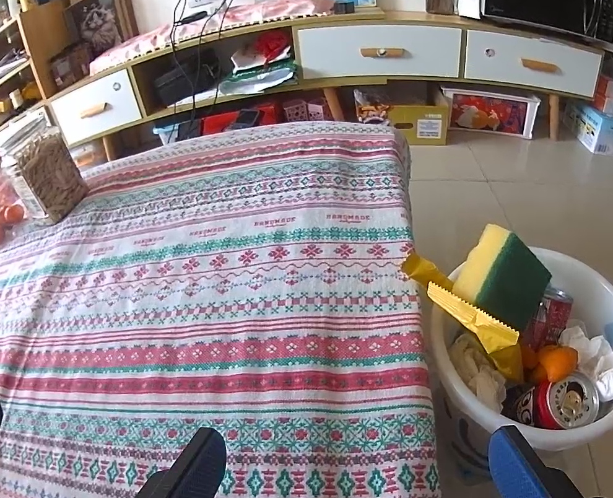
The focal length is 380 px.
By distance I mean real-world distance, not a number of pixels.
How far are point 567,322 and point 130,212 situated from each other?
49.3cm

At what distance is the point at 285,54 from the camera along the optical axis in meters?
1.06

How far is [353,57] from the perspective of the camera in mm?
1017

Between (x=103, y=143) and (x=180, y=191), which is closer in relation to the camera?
(x=180, y=191)

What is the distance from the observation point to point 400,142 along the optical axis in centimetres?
50.9

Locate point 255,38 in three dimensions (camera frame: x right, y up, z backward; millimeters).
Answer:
(-189, 714, -1136)

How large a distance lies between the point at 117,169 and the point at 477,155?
3.125 ft

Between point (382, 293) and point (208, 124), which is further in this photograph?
point (208, 124)

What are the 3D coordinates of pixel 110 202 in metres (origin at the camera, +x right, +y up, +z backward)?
(-0.265, 0.074, -0.469)

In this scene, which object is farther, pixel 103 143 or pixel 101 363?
pixel 103 143

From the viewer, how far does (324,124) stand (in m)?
0.52

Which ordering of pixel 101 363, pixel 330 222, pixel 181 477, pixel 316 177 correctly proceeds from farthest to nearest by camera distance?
pixel 316 177, pixel 330 222, pixel 101 363, pixel 181 477

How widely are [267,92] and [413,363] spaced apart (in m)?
1.04

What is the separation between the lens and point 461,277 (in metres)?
0.26

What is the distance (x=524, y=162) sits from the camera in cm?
99.9

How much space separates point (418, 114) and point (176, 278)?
0.94 meters

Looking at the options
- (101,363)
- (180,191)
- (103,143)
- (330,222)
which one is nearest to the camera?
(101,363)

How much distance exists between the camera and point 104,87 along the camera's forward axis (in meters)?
1.08

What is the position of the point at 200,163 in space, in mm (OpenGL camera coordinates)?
(-141, 117, -490)

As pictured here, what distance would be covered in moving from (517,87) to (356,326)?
1126 mm

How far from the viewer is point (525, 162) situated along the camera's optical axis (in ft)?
3.27

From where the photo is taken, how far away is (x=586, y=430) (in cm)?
17.9

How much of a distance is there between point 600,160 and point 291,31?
1.08 metres
